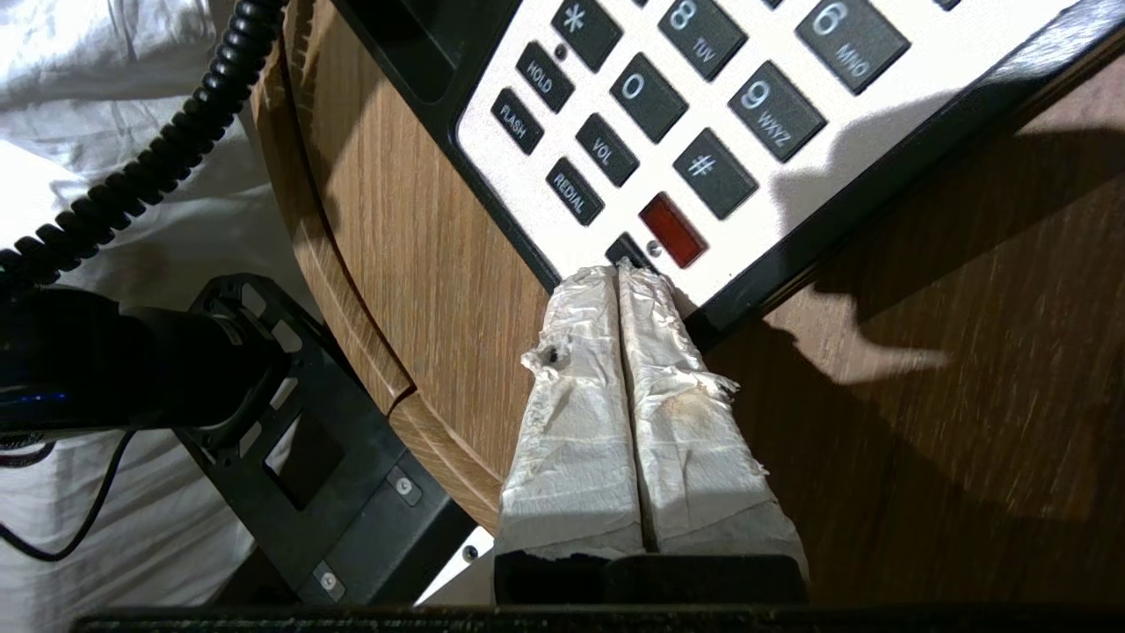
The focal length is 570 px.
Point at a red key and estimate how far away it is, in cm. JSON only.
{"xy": [673, 230], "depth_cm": 11.6}
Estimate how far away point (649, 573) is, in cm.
6.4
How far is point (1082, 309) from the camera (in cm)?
11.3
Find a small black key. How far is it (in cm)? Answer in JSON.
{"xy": [626, 251], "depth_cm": 12.4}
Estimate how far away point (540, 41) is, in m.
0.123
